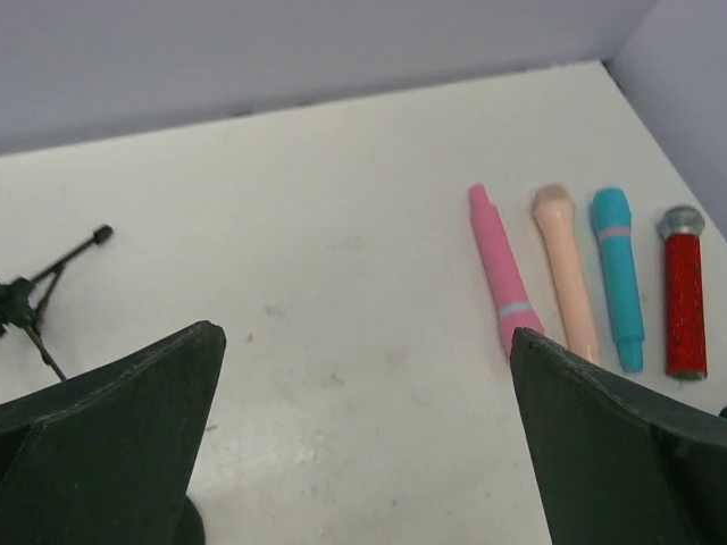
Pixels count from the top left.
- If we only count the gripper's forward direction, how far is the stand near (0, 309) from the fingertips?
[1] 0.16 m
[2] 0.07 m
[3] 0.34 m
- [1]
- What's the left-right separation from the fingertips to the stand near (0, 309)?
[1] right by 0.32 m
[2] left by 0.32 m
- [2]
